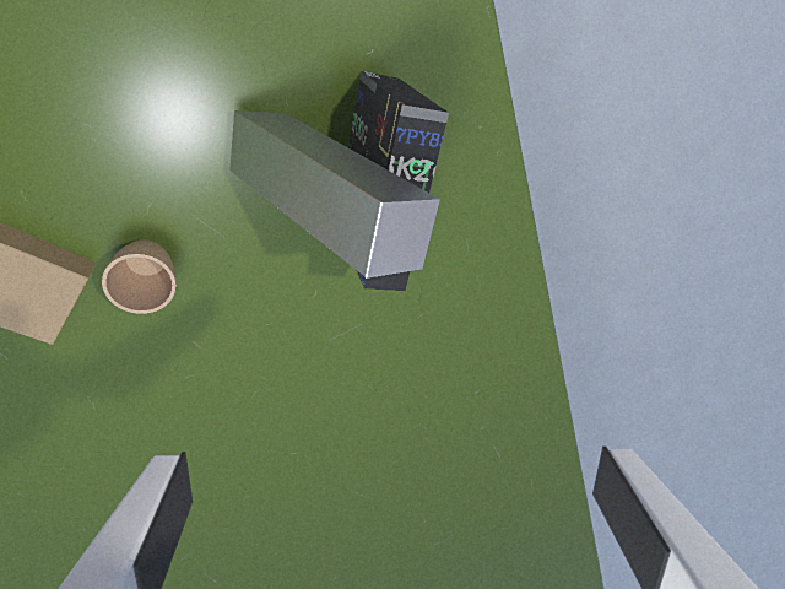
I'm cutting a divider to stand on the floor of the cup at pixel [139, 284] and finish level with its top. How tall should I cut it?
4.4 centimeters
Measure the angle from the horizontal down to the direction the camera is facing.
56 deg
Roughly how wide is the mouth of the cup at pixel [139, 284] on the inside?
4.7 centimeters
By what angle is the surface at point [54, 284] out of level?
0 deg
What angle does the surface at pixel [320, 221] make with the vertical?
24 deg
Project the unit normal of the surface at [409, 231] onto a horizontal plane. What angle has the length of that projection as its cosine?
66 deg
